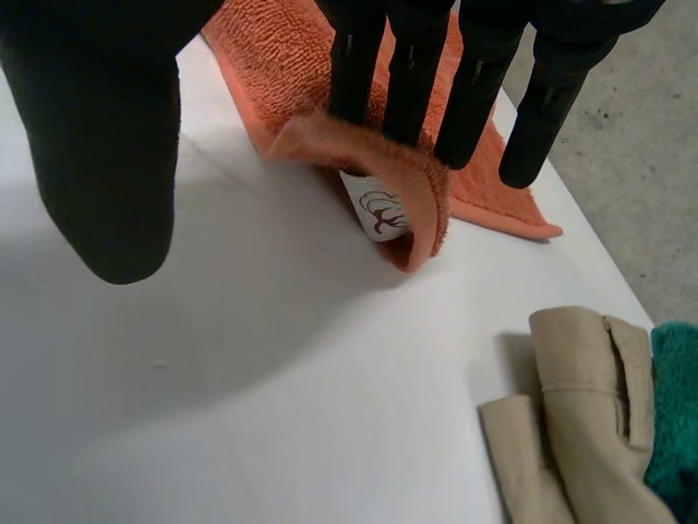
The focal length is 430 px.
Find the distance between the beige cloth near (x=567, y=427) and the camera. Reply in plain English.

It's 17.5 cm away.

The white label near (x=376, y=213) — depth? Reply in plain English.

About 18.0 cm.

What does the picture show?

A black robotic hand is over an orange towel with a white tag on a white table, with beige and teal fabric items nearby.

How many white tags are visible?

Just one

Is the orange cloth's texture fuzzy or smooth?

Fuzzy

